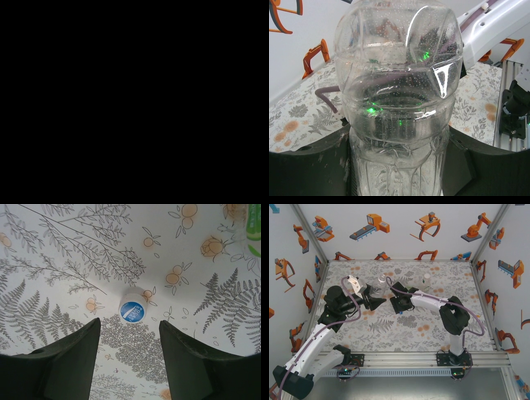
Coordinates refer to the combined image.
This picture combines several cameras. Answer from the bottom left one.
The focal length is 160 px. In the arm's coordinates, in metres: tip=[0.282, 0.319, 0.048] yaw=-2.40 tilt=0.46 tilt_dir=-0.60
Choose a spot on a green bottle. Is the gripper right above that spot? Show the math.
Green bottle: at (254, 221)
Spot straight below the gripper: (131, 312)
Offset right in the picture ≈ 0.085 m
Offset up in the picture ≈ 0.084 m
Picture right, in the arm's axes = (cos(yaw), sin(yaw)) = (cos(-2.40), sin(-2.40)) = (-0.737, -0.675)
Picture up, in the arm's axes = (-sin(yaw), cos(yaw)) = (0.675, -0.737)
Move = offset right · picture right + offset up · picture up = 0.085 · (-0.737, -0.675) + 0.084 · (0.675, -0.737) = (-0.006, -0.119) m
Goal = tip + move = (0.282, 0.319) + (-0.006, -0.119) = (0.276, 0.200) m
Distance to move = √((-0.006)² + (-0.119)²) = 0.119 m
Lined up (within 0.02 m)? 0.119 ≥ 0.02, so no
